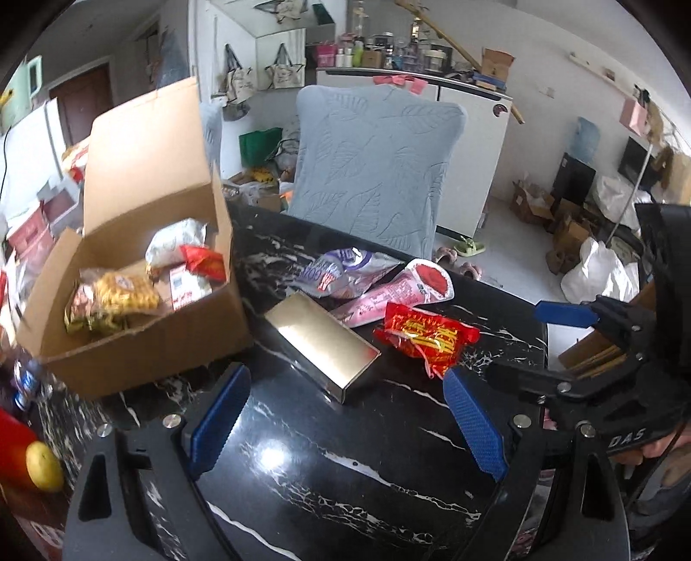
Q1. How far is the point at column 325, row 272 from where the picture was taken?
A: 0.257 m B: 0.454 m
A1. A

Q2. How far away from the viewer does the point at column 217, row 335 sit?
A: 0.211 m B: 0.359 m
A2. A

Q3. Estimate depth: the point at column 179, row 130.
A: 0.628 m B: 1.313 m C: 0.301 m D: 2.745 m
A3. C

Q4. Which of the point at column 412, row 106 and the point at column 161, row 188 is the camera farther from?
A: the point at column 412, row 106 B: the point at column 161, row 188
A4. A

Q5. What depth would a depth sensor at the camera report for the point at column 410, row 321?
A: 0.642 m B: 0.393 m C: 0.241 m
A5. C

